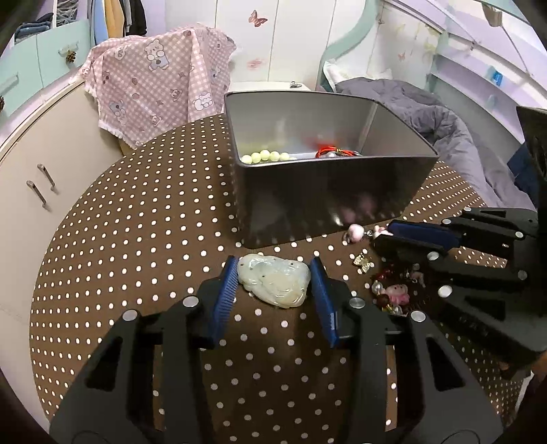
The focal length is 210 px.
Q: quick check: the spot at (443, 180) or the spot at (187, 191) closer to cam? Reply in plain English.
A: The spot at (187, 191) is closer.
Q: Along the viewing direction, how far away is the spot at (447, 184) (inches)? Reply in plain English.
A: Roughly 8.3 inches from the viewpoint.
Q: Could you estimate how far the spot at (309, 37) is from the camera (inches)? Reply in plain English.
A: Approximately 43.0 inches.
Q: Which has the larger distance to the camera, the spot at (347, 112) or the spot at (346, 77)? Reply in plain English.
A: The spot at (346, 77) is further away.
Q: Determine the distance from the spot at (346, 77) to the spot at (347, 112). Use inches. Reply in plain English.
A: That's roughly 54.7 inches.
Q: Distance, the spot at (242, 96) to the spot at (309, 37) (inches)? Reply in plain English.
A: Somewhere around 59.3 inches.
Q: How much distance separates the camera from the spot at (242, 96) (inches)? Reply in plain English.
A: That's 5.6 inches.
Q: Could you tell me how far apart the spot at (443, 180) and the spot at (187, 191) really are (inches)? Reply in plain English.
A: 12.1 inches
